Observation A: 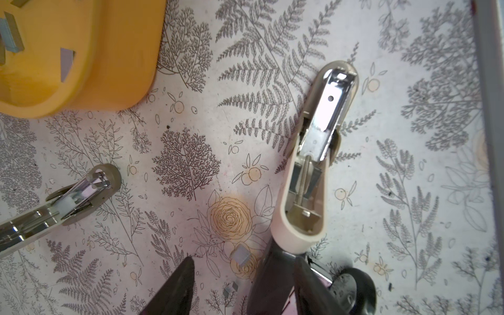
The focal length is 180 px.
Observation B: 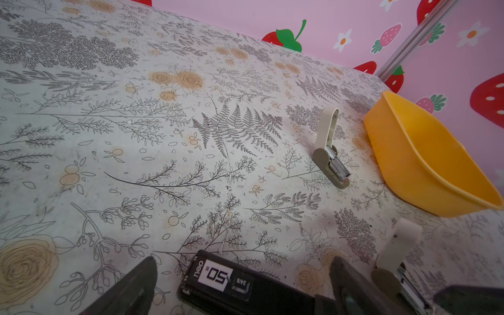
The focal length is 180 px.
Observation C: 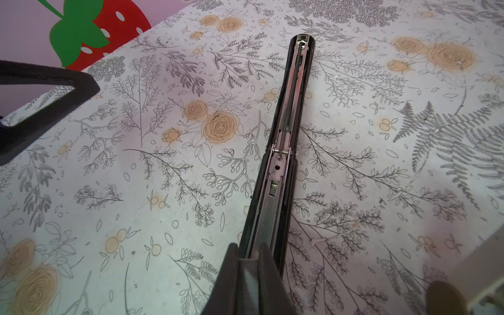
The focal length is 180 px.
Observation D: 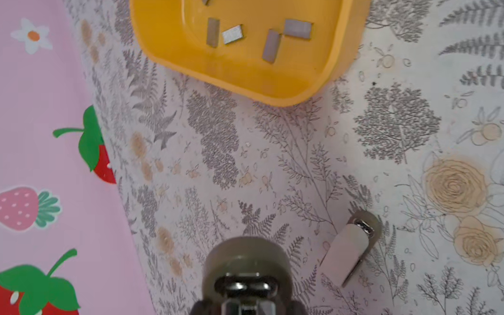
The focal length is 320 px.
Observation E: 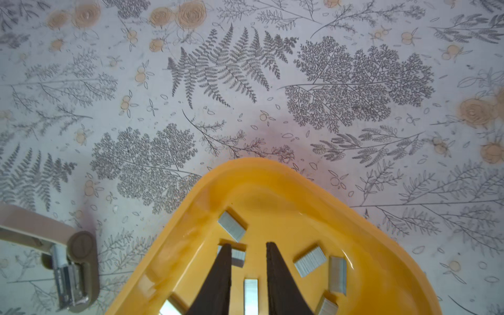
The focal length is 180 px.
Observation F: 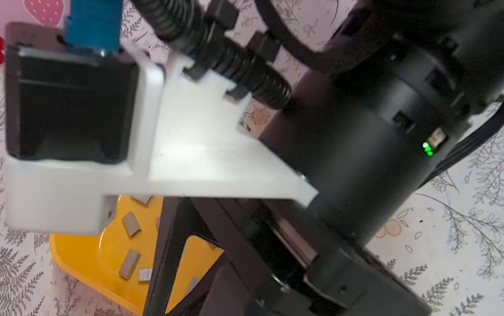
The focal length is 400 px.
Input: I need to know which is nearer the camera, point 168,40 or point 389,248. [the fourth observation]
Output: Should be point 389,248.
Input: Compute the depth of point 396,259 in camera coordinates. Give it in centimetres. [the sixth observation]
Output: Close to 32.5 cm.
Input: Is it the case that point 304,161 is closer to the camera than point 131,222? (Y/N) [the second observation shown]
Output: N.
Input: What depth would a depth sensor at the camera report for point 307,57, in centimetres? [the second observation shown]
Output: Around 54.2 cm.
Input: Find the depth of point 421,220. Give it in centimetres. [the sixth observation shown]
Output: Around 33.5 cm.
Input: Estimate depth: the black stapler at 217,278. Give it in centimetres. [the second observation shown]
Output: It's 12.7 cm away.
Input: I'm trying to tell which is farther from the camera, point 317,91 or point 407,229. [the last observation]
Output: Point 407,229, it's more distant.
